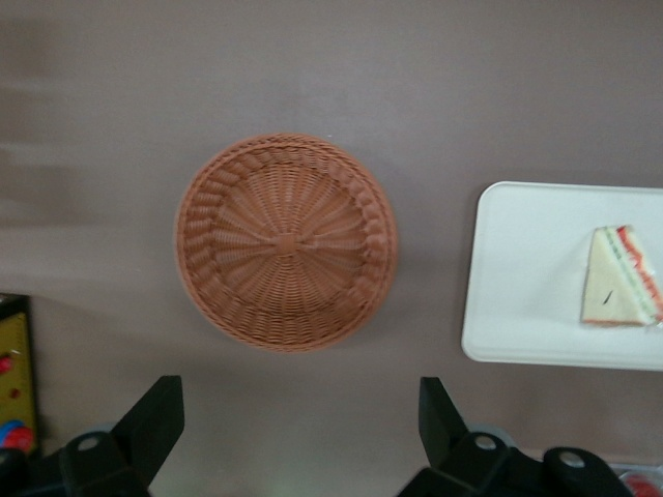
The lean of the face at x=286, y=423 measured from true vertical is 90 deg.
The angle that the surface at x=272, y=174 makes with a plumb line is 81 deg.
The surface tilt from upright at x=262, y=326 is 39 deg.
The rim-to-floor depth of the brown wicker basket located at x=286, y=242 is 5 cm.
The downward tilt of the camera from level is 79 deg.
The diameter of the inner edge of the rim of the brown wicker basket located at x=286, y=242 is 27 cm.
